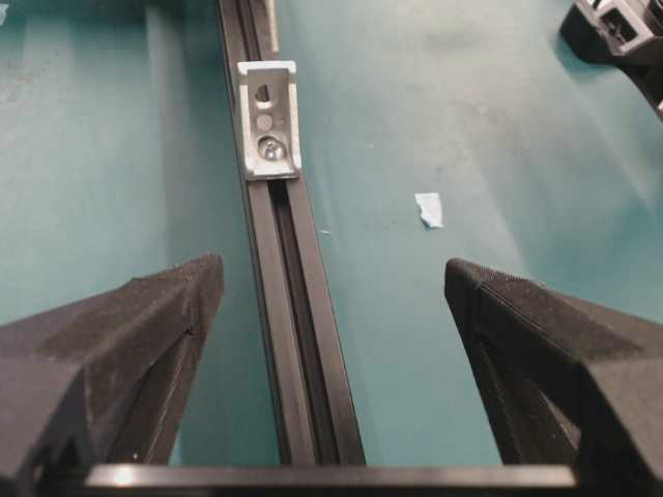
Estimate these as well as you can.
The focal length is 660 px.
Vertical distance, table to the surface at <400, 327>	0 millimeters.
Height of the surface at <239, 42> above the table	36 millimeters.
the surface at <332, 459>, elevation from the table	35 millimeters.
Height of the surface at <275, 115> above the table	45 millimeters.
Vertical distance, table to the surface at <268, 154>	40 millimeters.
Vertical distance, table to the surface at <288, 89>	58 millimeters.
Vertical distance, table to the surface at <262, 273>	36 millimeters.
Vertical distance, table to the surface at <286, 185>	35 millimeters.
